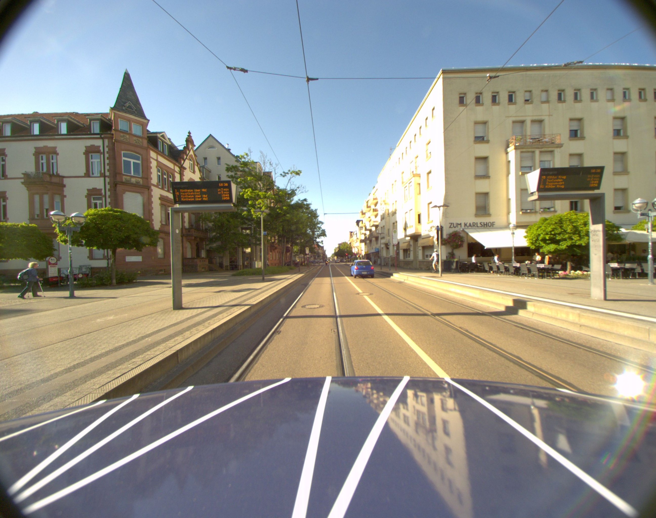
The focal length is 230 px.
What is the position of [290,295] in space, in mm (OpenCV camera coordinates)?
(-1852, 1600, 10907)

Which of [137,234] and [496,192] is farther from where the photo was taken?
[496,192]

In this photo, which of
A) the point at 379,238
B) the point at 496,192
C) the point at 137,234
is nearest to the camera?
the point at 137,234

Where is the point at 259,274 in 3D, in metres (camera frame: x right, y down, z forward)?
(-6.77, 1.21, 22.23)

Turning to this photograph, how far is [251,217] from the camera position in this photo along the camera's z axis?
20.6m

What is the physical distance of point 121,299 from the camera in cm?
1081

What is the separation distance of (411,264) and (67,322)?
1180 inches

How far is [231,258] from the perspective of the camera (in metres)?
38.2

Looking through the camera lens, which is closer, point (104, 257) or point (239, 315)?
point (239, 315)

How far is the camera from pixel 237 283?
15.1 metres

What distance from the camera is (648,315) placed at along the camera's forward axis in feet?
16.6

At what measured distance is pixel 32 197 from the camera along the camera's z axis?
2119cm

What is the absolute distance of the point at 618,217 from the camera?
21086 mm

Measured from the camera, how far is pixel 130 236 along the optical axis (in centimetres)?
1451

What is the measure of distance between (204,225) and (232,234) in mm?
5864

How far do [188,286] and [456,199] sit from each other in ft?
75.2

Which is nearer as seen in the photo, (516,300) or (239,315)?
(239,315)

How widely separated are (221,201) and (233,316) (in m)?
3.03

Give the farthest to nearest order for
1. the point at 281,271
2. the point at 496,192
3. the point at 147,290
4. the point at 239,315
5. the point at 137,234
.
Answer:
the point at 281,271 → the point at 496,192 → the point at 137,234 → the point at 147,290 → the point at 239,315

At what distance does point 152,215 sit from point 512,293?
3014cm

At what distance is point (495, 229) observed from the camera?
20.9 metres

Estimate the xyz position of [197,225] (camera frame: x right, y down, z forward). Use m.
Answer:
(-18.24, -5.01, 31.97)

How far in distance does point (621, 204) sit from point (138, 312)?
36.6 meters
